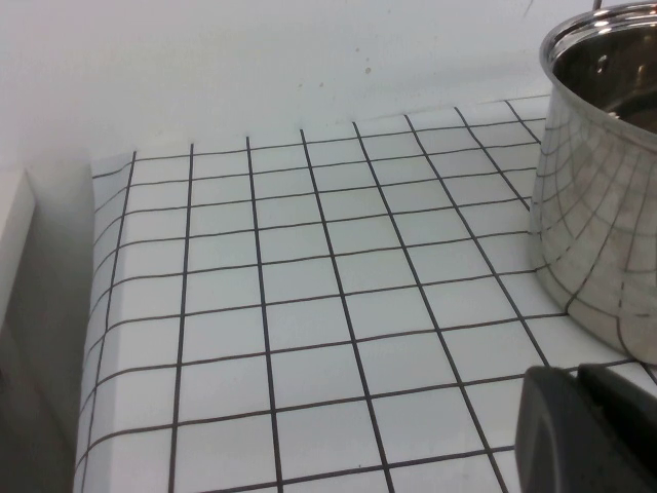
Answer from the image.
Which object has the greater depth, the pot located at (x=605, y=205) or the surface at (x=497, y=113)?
the surface at (x=497, y=113)
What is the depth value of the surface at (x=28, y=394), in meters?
0.631 meters
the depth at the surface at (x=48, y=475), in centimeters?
67.8 centimeters
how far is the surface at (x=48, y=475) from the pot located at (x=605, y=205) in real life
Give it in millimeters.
636 millimeters
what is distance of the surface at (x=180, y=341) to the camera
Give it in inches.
14.1 inches
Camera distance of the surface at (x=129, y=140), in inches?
21.2 inches
